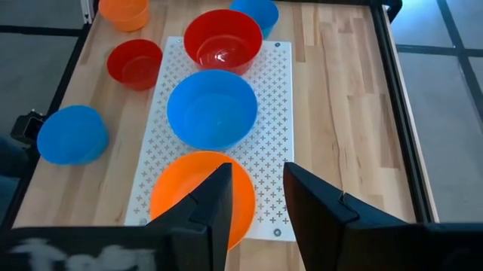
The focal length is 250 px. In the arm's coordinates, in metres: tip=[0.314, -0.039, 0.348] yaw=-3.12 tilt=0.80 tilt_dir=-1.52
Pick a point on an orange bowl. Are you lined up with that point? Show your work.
Orange bowl: at (190, 169)
Spot straight below the gripper: (254, 224)
Gap right in the picture ≈ -0.079 m
Gap up in the picture ≈ 0.062 m
Picture right, in the arm's axes = (cos(yaw), sin(yaw)) = (cos(-3.12), sin(-3.12)) = (-1.000, -0.022)
Picture up, in the arm's axes = (-sin(yaw), cos(yaw)) = (0.022, -1.000)
Move = gap right × picture right + gap up × picture up = -0.079 × (-1.000, -0.022) + 0.062 × (0.022, -1.000) = (0.080, -0.060) m
Goal = tip + move = (0.314, -0.039) + (0.080, -0.060) = (0.394, -0.099) m
Length of the move = √(0.080² + (-0.060)²) = 0.100 m
Lined up (within 0.02 m)? 0.100 ≥ 0.02, so no
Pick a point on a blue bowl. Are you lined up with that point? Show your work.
Blue bowl: at (212, 102)
Spot straight below the gripper: (254, 224)
Gap right in the picture ≈ -0.058 m
Gap up in the picture ≈ 0.169 m
Picture right, in the arm's axes = (cos(yaw), sin(yaw)) = (cos(-3.12), sin(-3.12)) = (-1.000, -0.022)
Picture up, in the arm's axes = (-sin(yaw), cos(yaw)) = (0.022, -1.000)
Move = gap right × picture right + gap up × picture up = -0.058 × (-1.000, -0.022) + 0.169 × (0.022, -1.000) = (0.062, -0.168) m
Goal = tip + move = (0.314, -0.039) + (0.062, -0.168) = (0.376, -0.207) m
Length of the move = √(0.062² + (-0.168)²) = 0.179 m
Lined up (within 0.02 m)? 0.179 ≥ 0.02, so no
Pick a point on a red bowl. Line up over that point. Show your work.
Red bowl: at (223, 37)
Spot straight below the gripper: (254, 224)
Gap right in the picture ≈ -0.047 m
Gap up in the picture ≈ 0.300 m
Picture right, in the arm's axes = (cos(yaw), sin(yaw)) = (cos(-3.12), sin(-3.12)) = (-1.000, -0.022)
Picture up, in the arm's axes = (-sin(yaw), cos(yaw)) = (0.022, -1.000)
Move = gap right × picture right + gap up × picture up = -0.047 × (-1.000, -0.022) + 0.300 × (0.022, -1.000) = (0.054, -0.299) m
Goal = tip + move = (0.314, -0.039) + (0.054, -0.299) = (0.368, -0.338) m
Length of the move = √(0.054² + (-0.299)²) = 0.304 m
Lined up before the move (within 0.02 m)? 0.304 ≥ 0.02, so no
